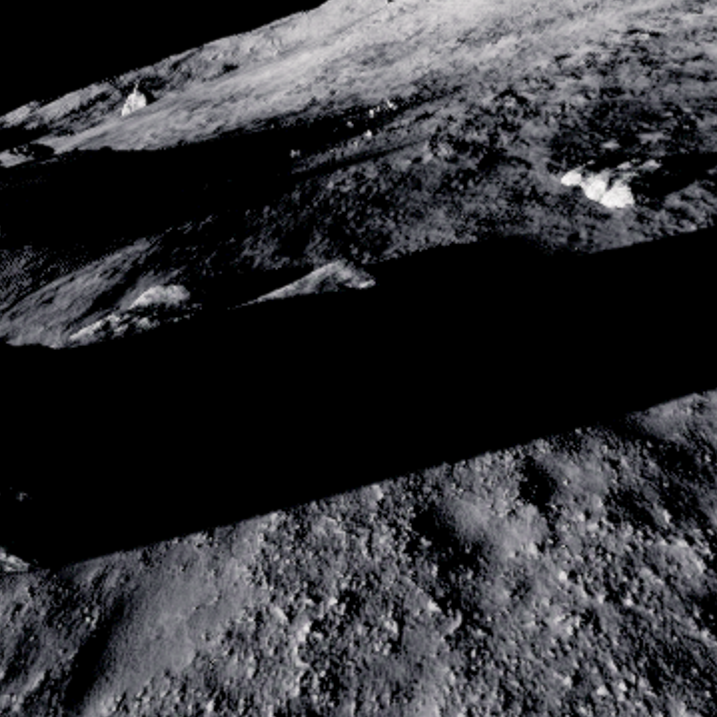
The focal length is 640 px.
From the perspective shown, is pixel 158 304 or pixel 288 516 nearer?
pixel 288 516

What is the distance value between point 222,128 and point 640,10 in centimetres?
2778

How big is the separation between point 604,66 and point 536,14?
22221 mm

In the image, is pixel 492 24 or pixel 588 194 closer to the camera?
pixel 588 194

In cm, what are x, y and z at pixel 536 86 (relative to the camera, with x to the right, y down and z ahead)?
(625, -921, 2279)

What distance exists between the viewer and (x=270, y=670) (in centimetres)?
480

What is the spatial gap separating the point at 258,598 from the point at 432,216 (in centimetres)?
980

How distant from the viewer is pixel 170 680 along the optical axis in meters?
5.01

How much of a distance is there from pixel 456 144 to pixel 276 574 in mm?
15400

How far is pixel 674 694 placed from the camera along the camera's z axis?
145 inches

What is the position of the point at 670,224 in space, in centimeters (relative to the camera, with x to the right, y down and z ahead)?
(489, -205, 981)

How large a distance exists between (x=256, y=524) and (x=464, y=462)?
2.16 metres

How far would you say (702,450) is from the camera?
542 centimetres

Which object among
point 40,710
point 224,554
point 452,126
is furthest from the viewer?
point 452,126

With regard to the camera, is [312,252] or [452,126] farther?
[452,126]

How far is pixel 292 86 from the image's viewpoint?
209ft

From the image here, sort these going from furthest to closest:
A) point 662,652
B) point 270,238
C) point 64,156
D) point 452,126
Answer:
point 64,156 → point 452,126 → point 270,238 → point 662,652

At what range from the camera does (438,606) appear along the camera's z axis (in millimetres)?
4830

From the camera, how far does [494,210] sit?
12.7 meters

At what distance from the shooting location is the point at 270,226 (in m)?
16.0

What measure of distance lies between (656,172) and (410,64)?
120 feet

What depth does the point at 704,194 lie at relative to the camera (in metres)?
10.4

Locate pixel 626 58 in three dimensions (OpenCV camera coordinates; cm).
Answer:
(932, -1017, 2252)
